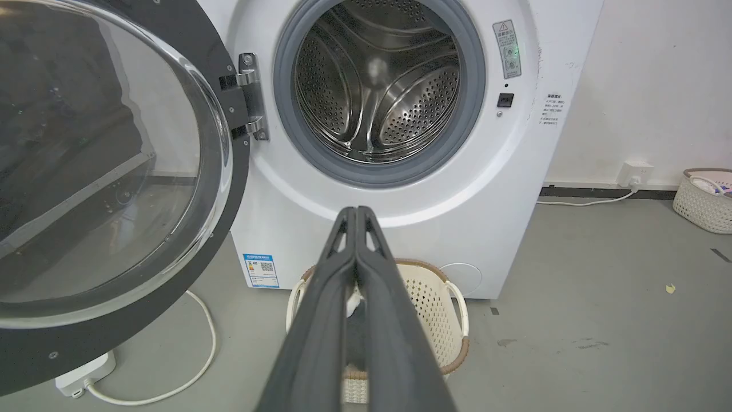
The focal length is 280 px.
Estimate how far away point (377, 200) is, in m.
0.55
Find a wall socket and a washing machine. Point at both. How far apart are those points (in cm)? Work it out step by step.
Wall socket: pixel (636, 169), depth ≈ 97.9 cm
Washing machine: pixel (413, 80), depth ≈ 75.8 cm
Difference in the image plane ≈ 89.0 cm
Depth difference = 97.9 − 75.8 = 22.1 cm
Total distance = √(difference in the image plane² + depth difference²) = √(89.0² + 22.1²) = 91.7 cm
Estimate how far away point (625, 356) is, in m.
0.56
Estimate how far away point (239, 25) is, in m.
0.41
